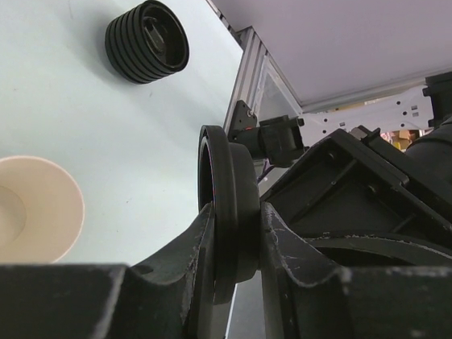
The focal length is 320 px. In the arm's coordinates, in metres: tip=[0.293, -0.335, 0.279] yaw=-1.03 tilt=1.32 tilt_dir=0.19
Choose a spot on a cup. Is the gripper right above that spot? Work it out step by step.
Cup: at (31, 200)
Where the gripper would land: (17, 231)
Offset right in the image: about 0.001 m
Offset up in the image: about 0.029 m
Image right, in the arm's axes = (cos(yaw), sin(yaw)) = (cos(-1.03), sin(-1.03)) = (0.515, -0.857)
Image up, in the arm's axes = (-sin(yaw), cos(yaw)) = (0.857, 0.515)
Move = offset right * image right + offset up * image up = 0.001 * (0.515, -0.857) + 0.029 * (0.857, 0.515) = (0.025, 0.014) m
New position = tip + move = (0.293, -0.335) + (0.025, 0.014) = (0.318, -0.321) m
Distance to move = sqrt(0.025^2 + 0.014^2) = 0.029 m
Lined up (within 0.02 m)? 0.029 >= 0.02, so no
